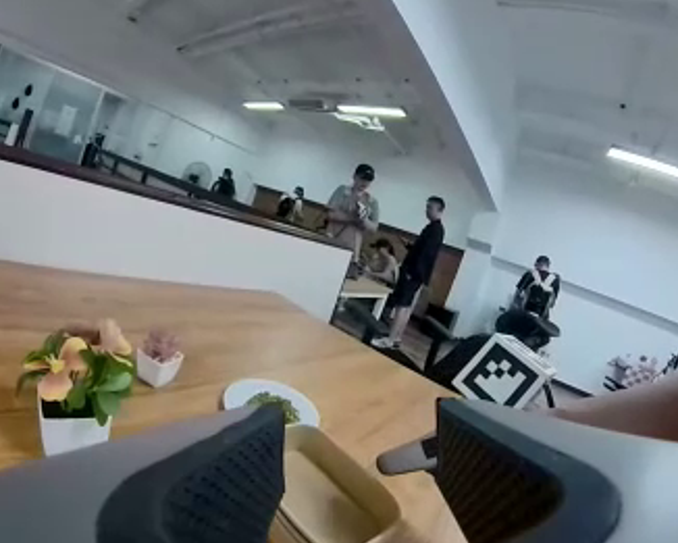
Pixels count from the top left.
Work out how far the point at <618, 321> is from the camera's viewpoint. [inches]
132.4 in

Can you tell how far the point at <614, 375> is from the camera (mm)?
3307 mm

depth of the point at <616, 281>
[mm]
3406 mm

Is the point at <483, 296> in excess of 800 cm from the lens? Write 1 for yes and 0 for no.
0

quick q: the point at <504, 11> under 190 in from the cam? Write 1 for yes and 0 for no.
1

